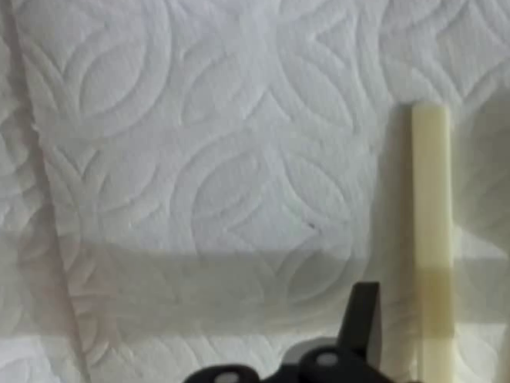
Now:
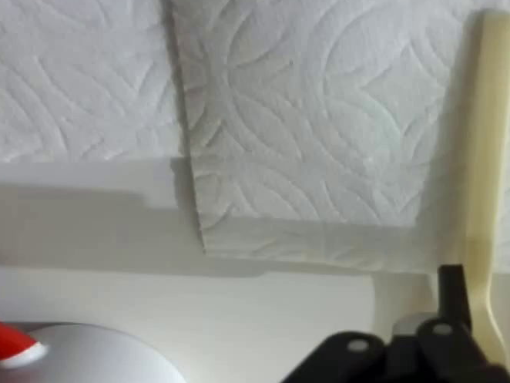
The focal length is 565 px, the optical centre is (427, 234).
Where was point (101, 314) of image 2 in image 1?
out of view
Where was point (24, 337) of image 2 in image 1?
out of view
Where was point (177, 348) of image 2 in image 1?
out of view
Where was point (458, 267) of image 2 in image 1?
on the gripper
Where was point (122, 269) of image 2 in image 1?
out of view
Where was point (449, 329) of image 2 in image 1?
on the gripper
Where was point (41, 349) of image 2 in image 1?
out of view
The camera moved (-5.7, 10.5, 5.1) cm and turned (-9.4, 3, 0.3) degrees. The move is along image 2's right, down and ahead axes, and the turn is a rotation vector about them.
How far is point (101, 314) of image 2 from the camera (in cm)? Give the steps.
In image 1: out of view, so can't triangulate
Estimated depth ≈ 20.3 cm
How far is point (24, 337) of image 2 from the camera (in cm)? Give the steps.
In image 1: out of view, so can't triangulate
Estimated depth ≈ 18.3 cm
